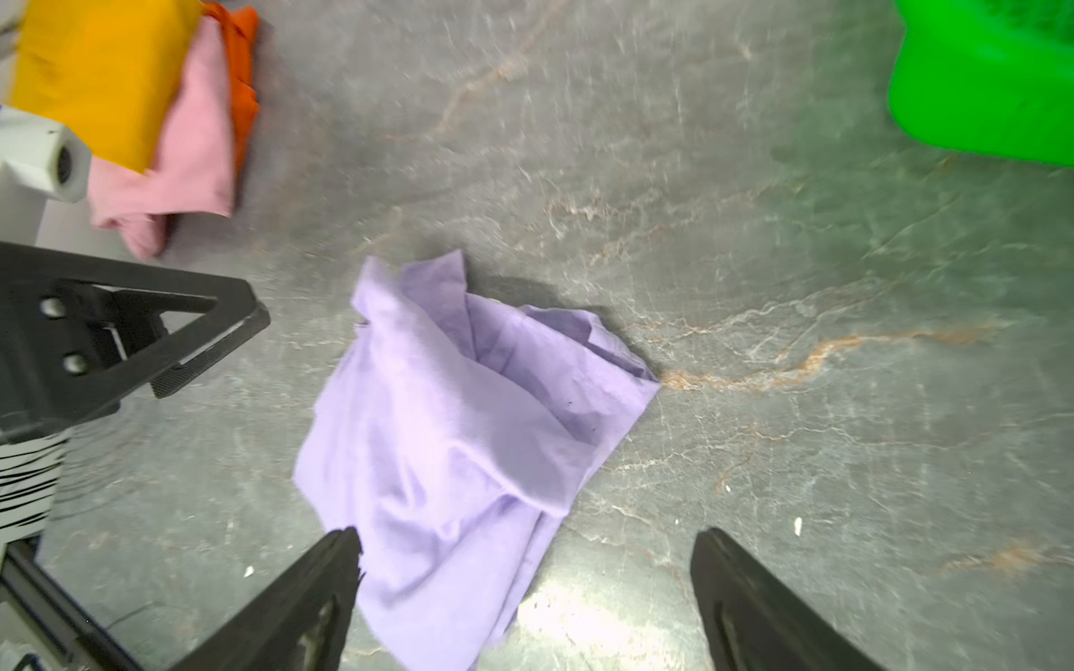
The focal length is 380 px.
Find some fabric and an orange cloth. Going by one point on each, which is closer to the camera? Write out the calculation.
Fabric: pixel (479, 403), depth ≈ 20.5 cm
Orange cloth: pixel (240, 52), depth ≈ 42.4 cm
Compare the depths: 20.5 < 42.4
Closer to the camera: fabric
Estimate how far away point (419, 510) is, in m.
0.252
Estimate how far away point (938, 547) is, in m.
0.185
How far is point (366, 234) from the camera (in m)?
0.345
